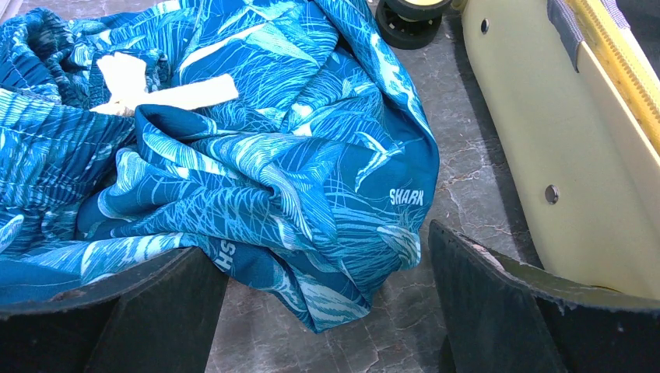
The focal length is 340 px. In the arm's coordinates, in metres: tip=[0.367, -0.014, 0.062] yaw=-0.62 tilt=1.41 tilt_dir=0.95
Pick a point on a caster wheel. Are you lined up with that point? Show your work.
Caster wheel: pixel (406, 34)
Where the gripper would land, going straight down: (331, 265)
Offset right in the image ≈ 0.059 m
Offset up in the image ≈ 0.179 m
Image right, in the arm's axes = (cos(yaw), sin(yaw)) = (cos(-0.62), sin(-0.62)) = (0.814, -0.581)
Image up, in the arm's axes = (-sin(yaw), cos(yaw)) = (0.581, 0.814)
Move = offset right × image right + offset up × image up = 0.059 × (0.814, -0.581) + 0.179 × (0.581, 0.814) = (0.152, 0.111) m
Target = tip + move = (0.367, -0.014) + (0.152, 0.111) = (0.519, 0.097) m
Length of the move = √(0.152² + 0.111²) = 0.188 m
Lined up (within 0.02 m)? 0.188 ≥ 0.02, so no
